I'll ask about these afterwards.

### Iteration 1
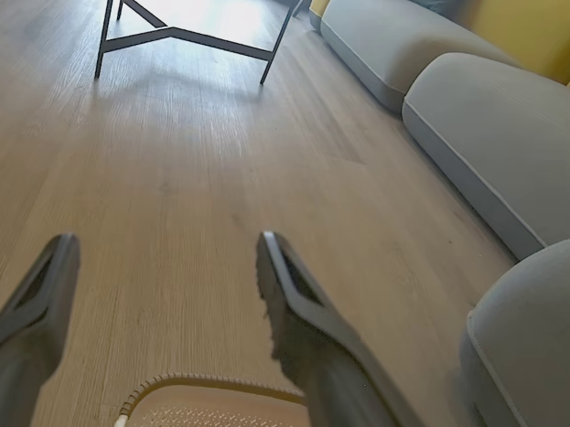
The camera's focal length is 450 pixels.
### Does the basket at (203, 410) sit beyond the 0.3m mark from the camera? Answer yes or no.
Yes.

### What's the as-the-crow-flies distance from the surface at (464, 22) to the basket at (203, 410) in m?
Around 2.49m.


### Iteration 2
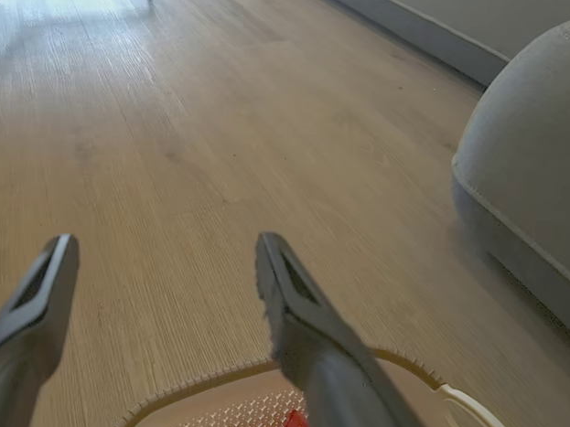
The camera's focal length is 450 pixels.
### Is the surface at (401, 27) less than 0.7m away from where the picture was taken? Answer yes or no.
No.

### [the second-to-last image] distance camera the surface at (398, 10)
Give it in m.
Close to 2.16m.


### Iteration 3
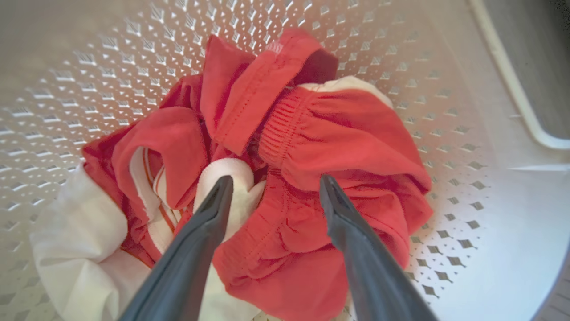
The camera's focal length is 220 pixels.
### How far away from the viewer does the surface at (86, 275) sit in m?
Roughly 0.14m.

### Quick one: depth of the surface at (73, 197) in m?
Somewhere near 0.15m.

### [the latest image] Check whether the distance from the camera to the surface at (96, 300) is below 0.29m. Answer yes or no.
Yes.


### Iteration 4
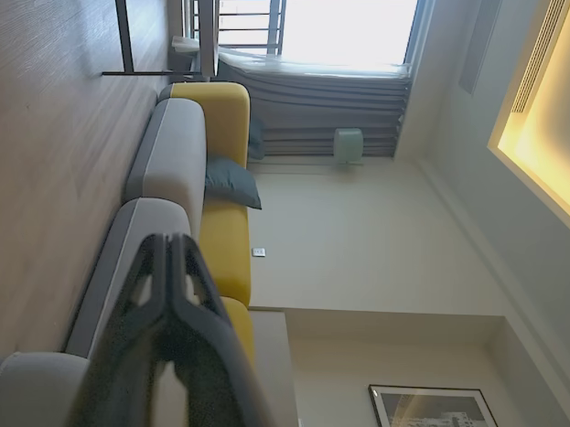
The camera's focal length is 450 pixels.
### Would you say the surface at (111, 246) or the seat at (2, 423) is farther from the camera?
The surface at (111, 246).

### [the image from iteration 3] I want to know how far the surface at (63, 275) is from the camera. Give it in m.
About 0.14m.

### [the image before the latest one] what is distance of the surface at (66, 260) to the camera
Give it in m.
Looks like 0.14m.

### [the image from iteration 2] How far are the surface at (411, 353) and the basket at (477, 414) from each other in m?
Best guess: 0.23m.

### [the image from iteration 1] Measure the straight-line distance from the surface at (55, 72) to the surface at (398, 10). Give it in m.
About 1.60m, straight-line.

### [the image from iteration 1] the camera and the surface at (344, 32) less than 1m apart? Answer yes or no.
No.

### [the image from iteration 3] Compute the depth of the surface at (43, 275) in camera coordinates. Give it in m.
0.13m from the camera.

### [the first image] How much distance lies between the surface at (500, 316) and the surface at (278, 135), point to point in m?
Best guess: 0.84m.

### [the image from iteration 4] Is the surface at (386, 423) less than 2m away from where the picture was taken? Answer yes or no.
No.

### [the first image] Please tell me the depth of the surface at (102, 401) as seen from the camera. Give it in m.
Roughly 0.57m.

